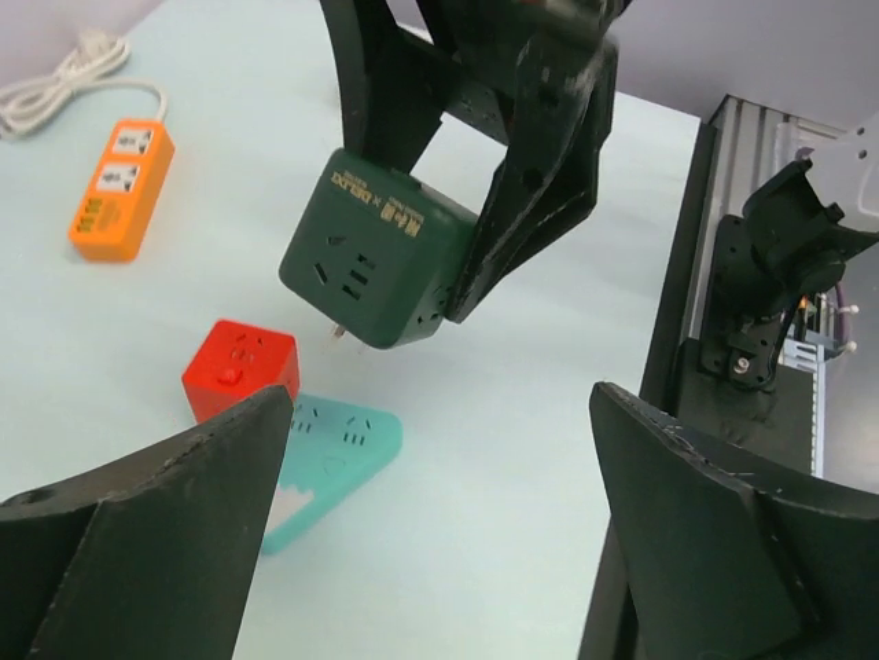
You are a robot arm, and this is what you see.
Which side of the image centre has room free of the red socket cube at [242, 358], left or right? Right
If I flick the red socket cube at [242, 358] sideways toward whichever left-or-right border of the image is farthest, does it go left or right? Right
